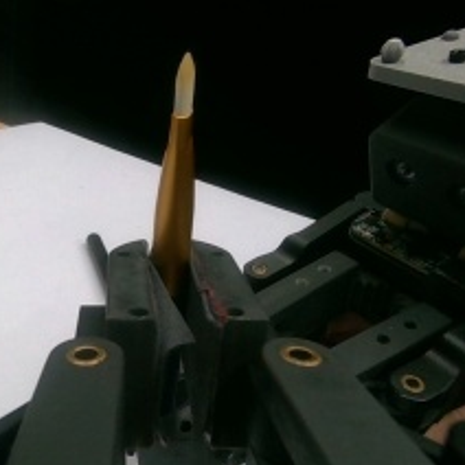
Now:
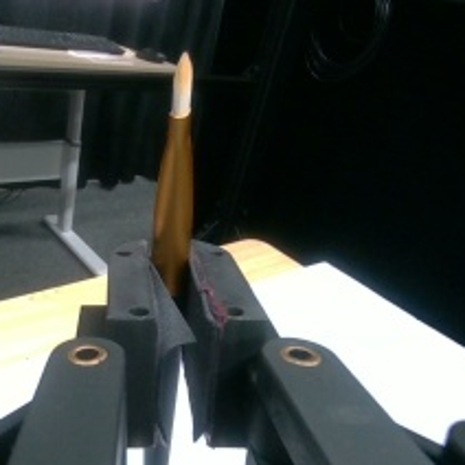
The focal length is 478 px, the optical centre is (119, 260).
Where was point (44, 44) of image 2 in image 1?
out of view
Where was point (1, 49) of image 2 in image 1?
out of view
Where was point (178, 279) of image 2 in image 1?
on the gripper
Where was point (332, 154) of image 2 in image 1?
[85, 72]
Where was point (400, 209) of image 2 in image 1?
[145, 111]
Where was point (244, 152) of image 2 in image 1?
[7, 81]
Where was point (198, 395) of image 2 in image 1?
on the gripper
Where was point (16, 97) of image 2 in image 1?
out of view
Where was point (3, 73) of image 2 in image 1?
out of view
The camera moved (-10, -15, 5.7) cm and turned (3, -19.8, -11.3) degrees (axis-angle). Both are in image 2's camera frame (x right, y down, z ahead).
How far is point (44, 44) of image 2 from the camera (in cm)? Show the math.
In image 1: out of view, so can't triangulate
Depth by eye ≈ 125.2 cm
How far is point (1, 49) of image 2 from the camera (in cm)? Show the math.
In image 1: out of view, so can't triangulate
Depth by eye ≈ 115.2 cm
